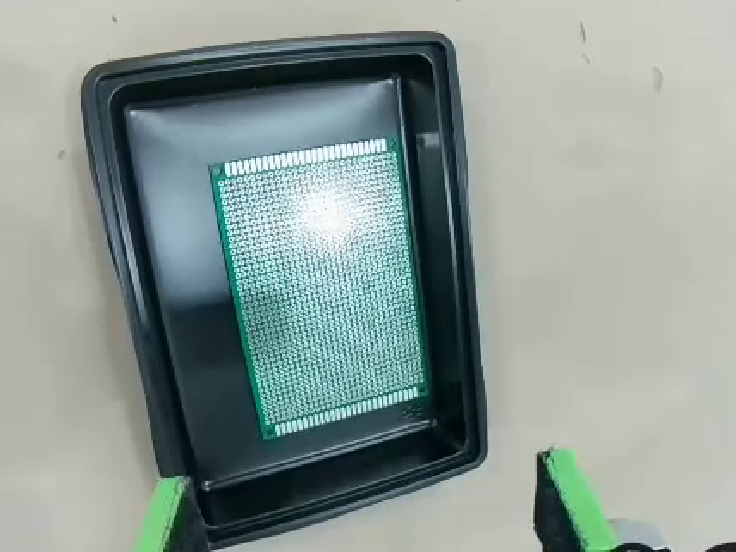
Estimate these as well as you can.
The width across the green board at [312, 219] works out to 78 mm.
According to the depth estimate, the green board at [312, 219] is 250 mm from the camera.
